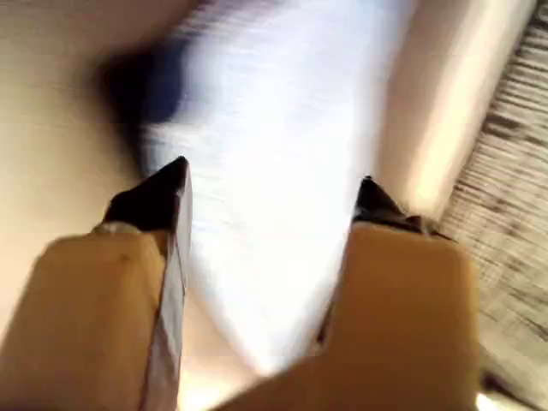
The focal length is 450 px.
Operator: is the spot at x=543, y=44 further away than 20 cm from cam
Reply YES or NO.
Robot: YES
